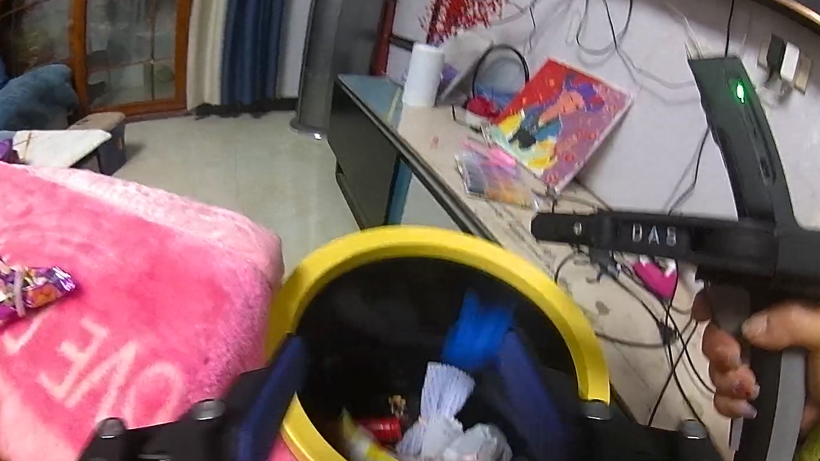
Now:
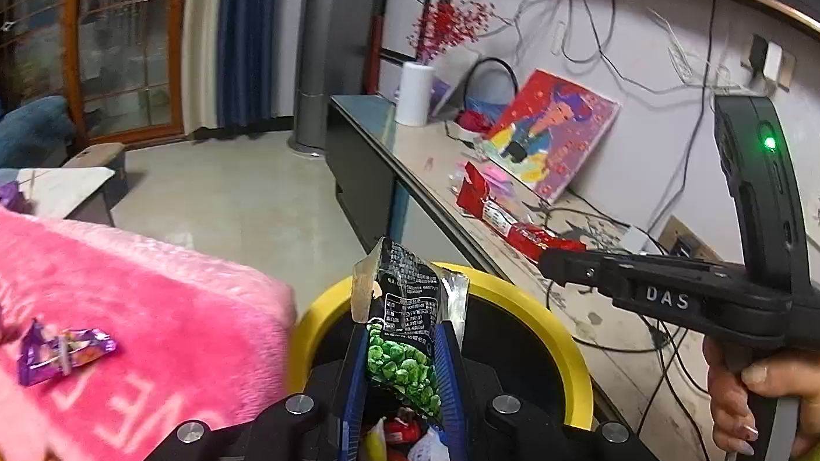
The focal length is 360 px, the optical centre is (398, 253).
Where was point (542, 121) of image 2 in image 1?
[552, 109]
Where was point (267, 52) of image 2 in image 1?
[275, 31]
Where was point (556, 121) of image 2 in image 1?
[567, 110]
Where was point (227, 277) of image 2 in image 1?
[208, 220]
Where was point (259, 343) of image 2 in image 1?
[235, 291]
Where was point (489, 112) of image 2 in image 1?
[498, 99]
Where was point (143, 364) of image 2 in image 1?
[102, 307]
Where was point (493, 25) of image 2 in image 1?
[508, 12]
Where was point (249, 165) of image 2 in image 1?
[250, 142]
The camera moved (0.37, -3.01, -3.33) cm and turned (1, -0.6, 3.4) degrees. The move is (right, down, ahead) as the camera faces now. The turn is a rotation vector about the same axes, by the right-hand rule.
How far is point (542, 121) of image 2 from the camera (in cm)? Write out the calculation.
Match in image 1: (552, 109)
Lens distortion: too large to triangulate
Estimated depth ≈ 80.8 cm
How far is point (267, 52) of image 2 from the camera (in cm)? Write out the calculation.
Match in image 1: (275, 31)
Lens distortion: too large to triangulate
Estimated depth ≈ 169.9 cm
